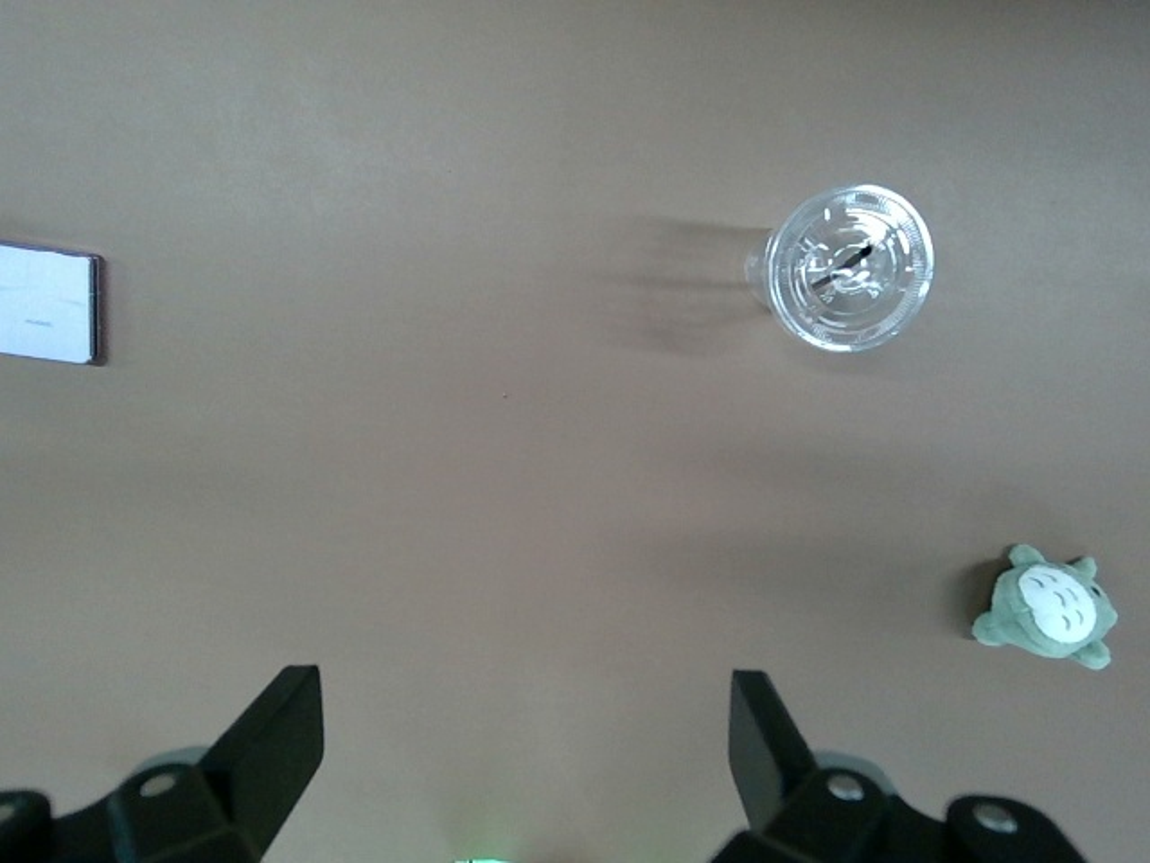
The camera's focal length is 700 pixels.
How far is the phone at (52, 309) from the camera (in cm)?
54.9
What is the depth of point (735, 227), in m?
0.545
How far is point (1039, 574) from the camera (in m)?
0.568
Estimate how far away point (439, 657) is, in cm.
62.9
